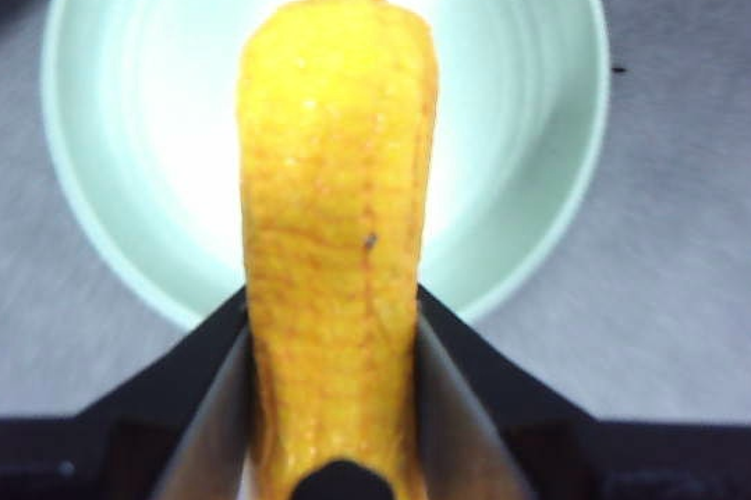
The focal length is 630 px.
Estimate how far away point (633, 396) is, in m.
0.25
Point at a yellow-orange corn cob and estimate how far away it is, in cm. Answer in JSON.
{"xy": [339, 68], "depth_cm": 9.4}
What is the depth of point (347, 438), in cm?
9.9
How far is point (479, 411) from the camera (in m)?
0.08
